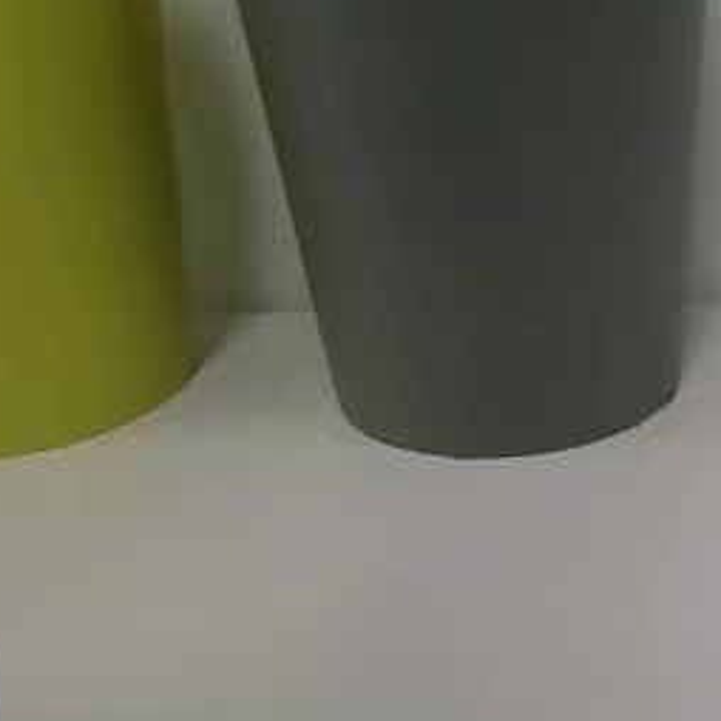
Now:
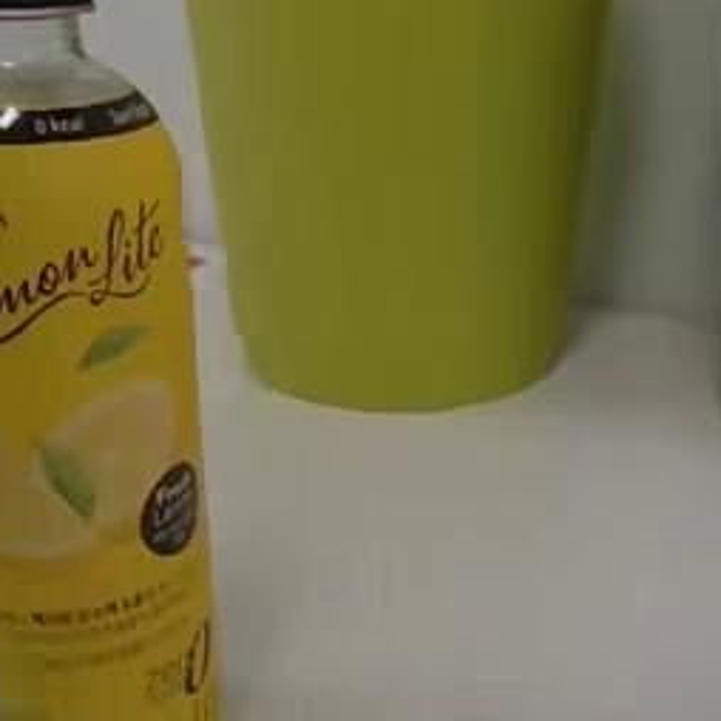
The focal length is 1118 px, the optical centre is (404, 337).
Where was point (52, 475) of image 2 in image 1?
out of view
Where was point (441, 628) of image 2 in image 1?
[36, 651]
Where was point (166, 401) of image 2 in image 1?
out of view
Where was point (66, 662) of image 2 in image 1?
out of view
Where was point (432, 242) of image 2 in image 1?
[24, 287]
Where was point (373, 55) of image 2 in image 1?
out of view
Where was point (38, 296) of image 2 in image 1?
out of view
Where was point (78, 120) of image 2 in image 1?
out of view
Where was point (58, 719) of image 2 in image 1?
out of view
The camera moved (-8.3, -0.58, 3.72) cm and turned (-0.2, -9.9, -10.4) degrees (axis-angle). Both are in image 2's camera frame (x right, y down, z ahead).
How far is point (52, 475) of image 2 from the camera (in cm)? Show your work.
Match in image 1: out of view, so can't triangulate
Depth by eye ≈ 22.6 cm
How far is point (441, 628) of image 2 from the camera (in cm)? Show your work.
Match in image 1: (36, 651)
Lens distortion: small
With the camera's turn undone = (36, 651) rotated by (0.2, 9.9, 10.4) degrees = (193, 582)
Shift in x = 193 − 441 = -248 px
Pixels from centre = 193 − 404 = -211 px
Depth = (focal length × move right − pixels from centre × move ahead) / shift = (1118 × (-8.3) − (-211) × 3.72) / (-248) = (-9279.4 − (-784.92)) / (-248) = -8494.48 / (-248) = 34.3 cm
